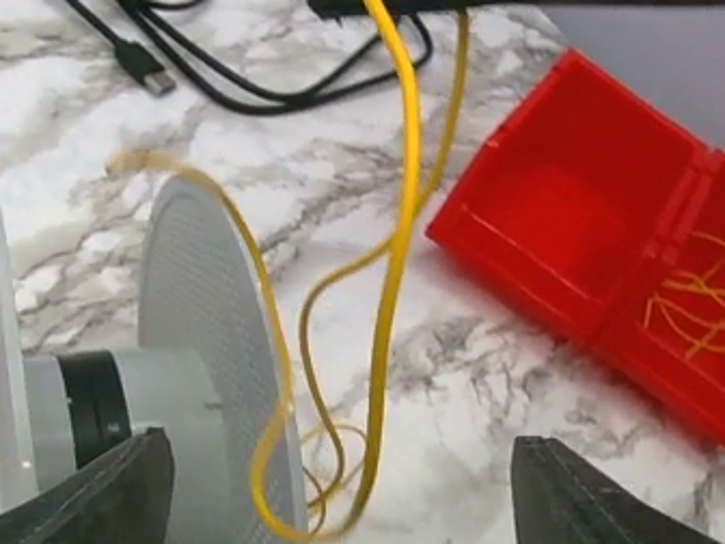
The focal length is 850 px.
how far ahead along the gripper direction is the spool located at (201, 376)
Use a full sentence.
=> In the gripper's forward direction, the gap from the tips to the spool located at (201, 376) measures 9.1cm.
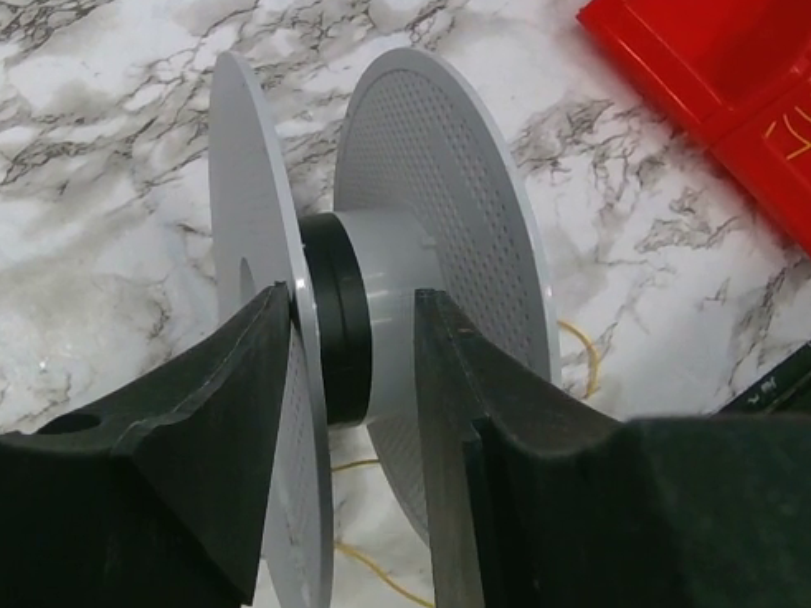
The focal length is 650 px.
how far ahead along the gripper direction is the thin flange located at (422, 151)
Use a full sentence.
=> In the gripper's forward direction, the gap from the tips to the thin flange located at (422, 151) measures 6.3cm.
